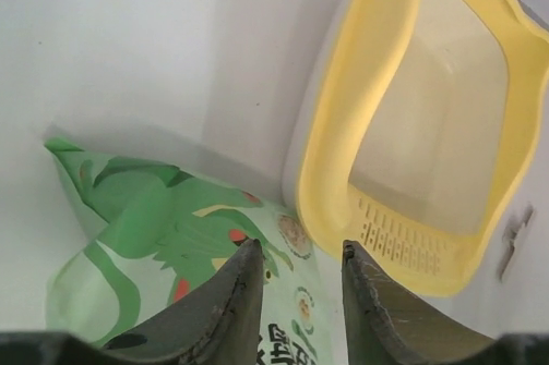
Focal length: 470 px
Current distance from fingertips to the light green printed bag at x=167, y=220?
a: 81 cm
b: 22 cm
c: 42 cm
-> b
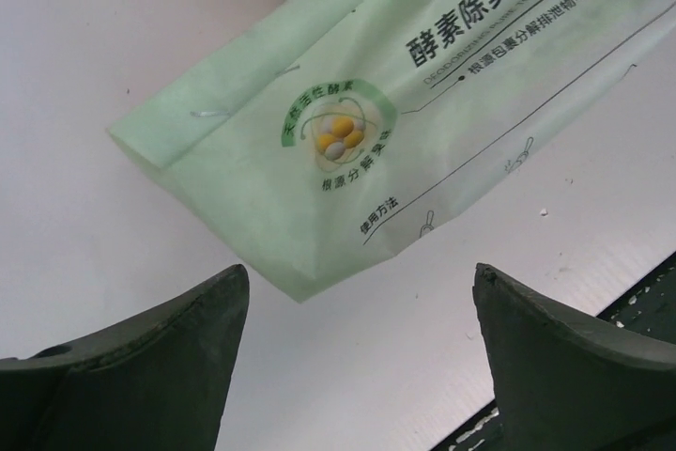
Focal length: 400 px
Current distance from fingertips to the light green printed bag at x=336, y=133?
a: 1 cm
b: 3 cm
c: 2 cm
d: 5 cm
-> d
